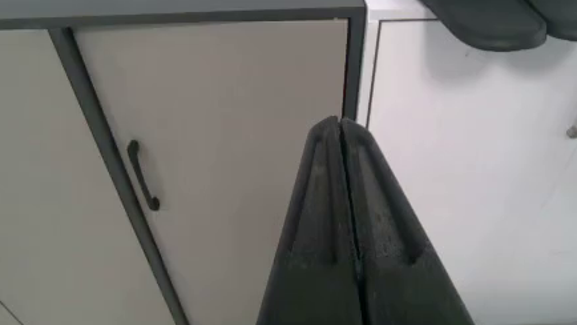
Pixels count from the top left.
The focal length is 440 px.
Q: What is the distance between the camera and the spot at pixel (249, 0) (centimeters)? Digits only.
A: 28.6
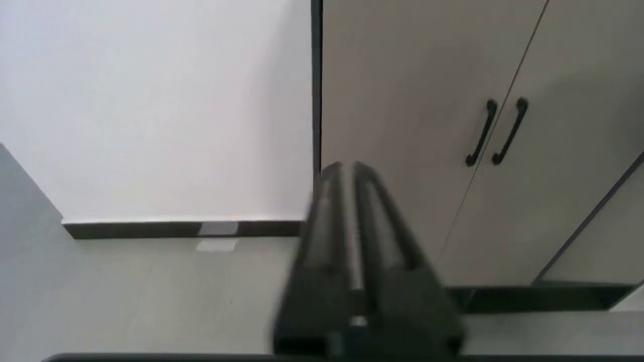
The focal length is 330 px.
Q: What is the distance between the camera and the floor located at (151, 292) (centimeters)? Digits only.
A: 80.1
